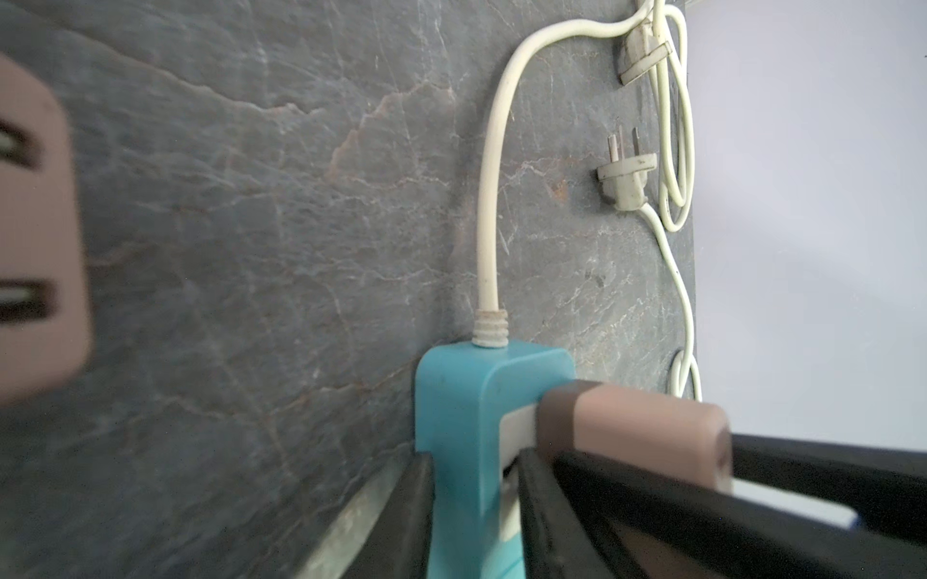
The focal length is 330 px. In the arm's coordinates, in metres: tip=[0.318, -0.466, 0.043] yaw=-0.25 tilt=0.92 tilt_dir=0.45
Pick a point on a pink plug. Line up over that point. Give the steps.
Pink plug: pixel (638, 431)
Going straight down, the gripper lands at: (467, 473)
Offset right in the picture ≈ 0.018 m
Offset up in the picture ≈ 0.016 m
Picture right, in the arm's axes = (cos(yaw), sin(yaw)) = (cos(-0.25), sin(-0.25)) = (0.969, -0.247)
Picture up, in the arm's axes = (-sin(yaw), cos(yaw)) = (0.247, 0.969)
Move = offset right × picture right + offset up × picture up = 0.018 × (0.969, -0.247) + 0.016 × (0.247, 0.969) = (0.021, 0.011) m
New position = tip + move = (0.318, -0.466) + (0.021, 0.011) = (0.339, -0.455) m
Distance to move = √(0.021² + 0.011²) = 0.024 m
Lined up before the move (within 0.02 m)? 0.024 ≥ 0.02, so no
